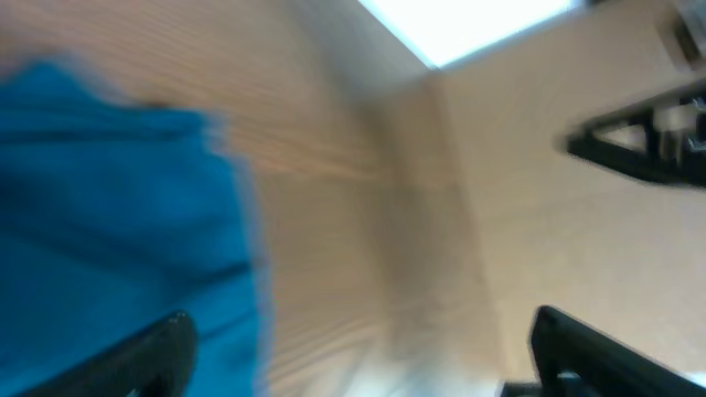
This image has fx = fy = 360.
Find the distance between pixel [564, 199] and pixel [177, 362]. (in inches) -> 36.7in.
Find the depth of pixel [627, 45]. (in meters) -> 0.784m.
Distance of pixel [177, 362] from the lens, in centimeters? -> 8.7cm.
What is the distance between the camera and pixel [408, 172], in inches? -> 24.6in.
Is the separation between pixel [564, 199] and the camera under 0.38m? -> Nope.
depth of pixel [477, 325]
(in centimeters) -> 74.8cm.
